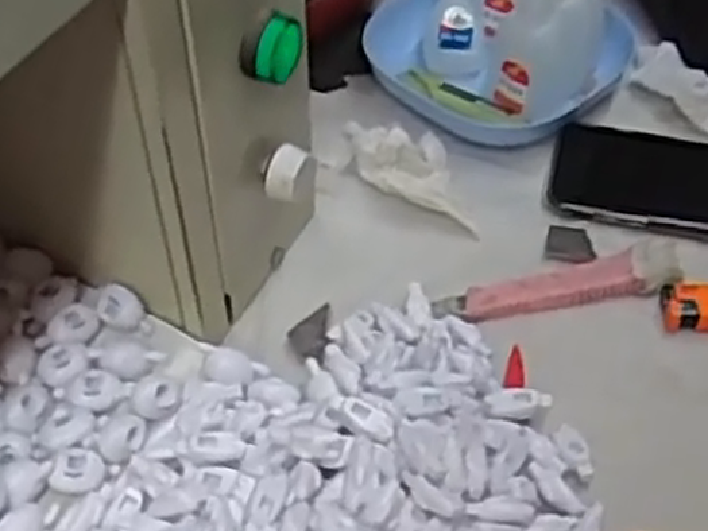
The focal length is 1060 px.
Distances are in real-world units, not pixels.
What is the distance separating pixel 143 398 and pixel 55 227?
0.327ft

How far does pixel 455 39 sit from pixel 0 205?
278 mm

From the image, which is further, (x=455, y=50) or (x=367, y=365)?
(x=455, y=50)

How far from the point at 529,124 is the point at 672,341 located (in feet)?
0.49

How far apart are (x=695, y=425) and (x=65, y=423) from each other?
0.907ft

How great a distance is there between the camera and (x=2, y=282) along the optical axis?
0.49m

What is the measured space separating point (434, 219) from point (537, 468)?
15.5 centimetres

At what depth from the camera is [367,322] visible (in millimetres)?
502

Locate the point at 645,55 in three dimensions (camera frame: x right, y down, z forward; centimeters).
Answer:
(16.6, -12.0, 61.5)

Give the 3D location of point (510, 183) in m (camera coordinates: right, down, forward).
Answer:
(0.083, -0.044, 0.572)

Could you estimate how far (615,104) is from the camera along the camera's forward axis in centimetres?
59.7

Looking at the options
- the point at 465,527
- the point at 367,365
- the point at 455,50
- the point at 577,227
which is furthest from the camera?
the point at 455,50

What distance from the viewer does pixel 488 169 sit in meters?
0.58

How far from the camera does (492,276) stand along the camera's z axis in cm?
53.0

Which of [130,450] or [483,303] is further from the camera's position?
[483,303]

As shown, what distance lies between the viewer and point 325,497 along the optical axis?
41.2 centimetres

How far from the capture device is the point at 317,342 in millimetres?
502

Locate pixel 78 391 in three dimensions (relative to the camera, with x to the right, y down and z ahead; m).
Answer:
(-0.118, 0.054, 0.453)

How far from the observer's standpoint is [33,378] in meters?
0.46

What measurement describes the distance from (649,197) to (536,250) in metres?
0.07

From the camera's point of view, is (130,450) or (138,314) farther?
(138,314)

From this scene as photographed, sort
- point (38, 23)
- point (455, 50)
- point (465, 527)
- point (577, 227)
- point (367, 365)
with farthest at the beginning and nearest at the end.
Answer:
point (455, 50) → point (577, 227) → point (367, 365) → point (465, 527) → point (38, 23)

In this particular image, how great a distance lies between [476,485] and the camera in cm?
43.1
